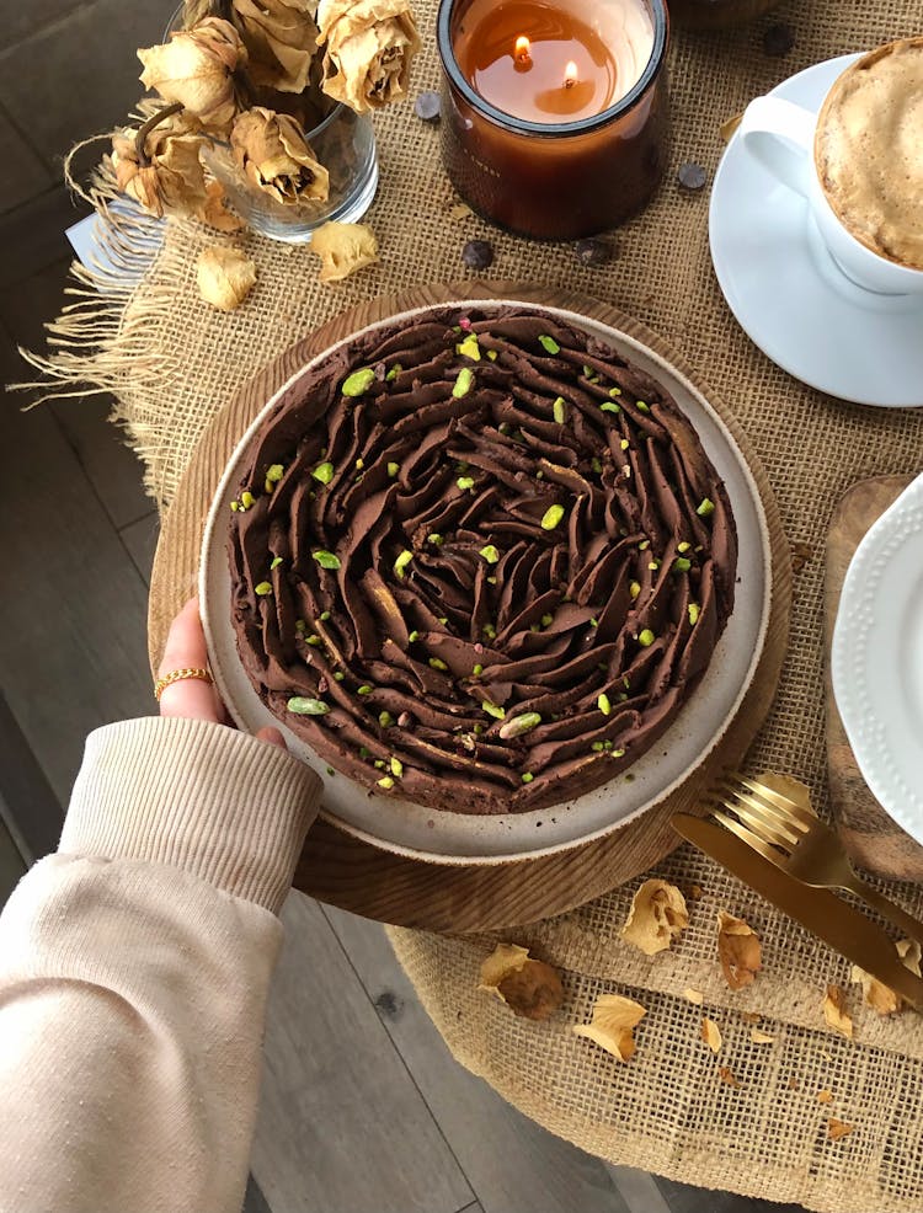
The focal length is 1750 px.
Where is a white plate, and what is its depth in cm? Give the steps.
Pixel: (598, 801)
Edges: (244, 727), (771, 580)
Size in pixels = sqrt((771 - 244)^2 + (727 - 580)^2) = 547 px
Physical size ≈ 25.0 cm
Distance from the camera = focal length * physical size / size in pixels = 1750 * 25.0 / 547 = 80.0 cm
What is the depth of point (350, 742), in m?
0.745
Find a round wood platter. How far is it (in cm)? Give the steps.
Pixel: (423, 880)
Edges: (320, 329), (566, 909)
Size in pixels = sqrt((566 - 320)^2 + (909 - 329)^2) = 630 px
Physical size ≈ 30.2 cm
Distance from the camera = focal length * physical size / size in pixels = 1750 * 30.2 / 630 = 83.9 cm
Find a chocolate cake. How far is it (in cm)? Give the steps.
Pixel: (480, 559)
Edges: (240, 489), (720, 632)
Size in pixels = sqrt((720 - 240)^2 + (632 - 489)^2) = 501 px
Physical size ≈ 21.6 cm
Distance from the camera = focal length * physical size / size in pixels = 1750 * 21.6 / 501 = 75.4 cm
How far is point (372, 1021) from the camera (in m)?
1.130
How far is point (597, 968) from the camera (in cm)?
85.2
